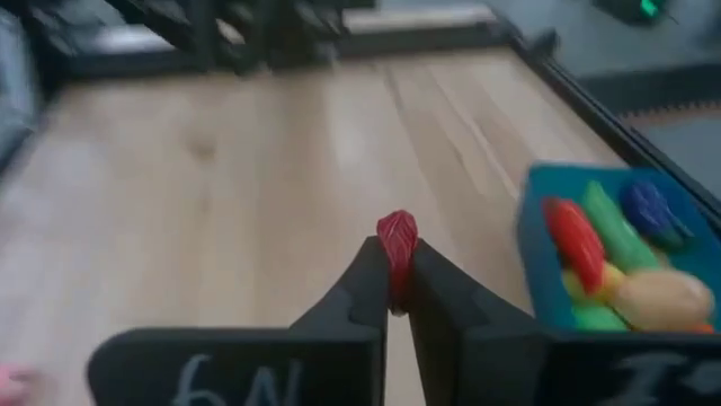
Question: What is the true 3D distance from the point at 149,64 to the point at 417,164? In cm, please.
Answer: My estimate is 44.5 centimetres.

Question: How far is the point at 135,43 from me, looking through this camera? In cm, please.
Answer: That's 59.3 centimetres.

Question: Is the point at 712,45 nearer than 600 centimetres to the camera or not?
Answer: yes

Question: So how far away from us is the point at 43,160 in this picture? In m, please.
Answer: 0.433 metres, roughly.

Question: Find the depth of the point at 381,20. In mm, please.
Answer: I'd say 670 millimetres.

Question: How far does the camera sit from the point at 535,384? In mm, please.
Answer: About 37 millimetres from the camera.

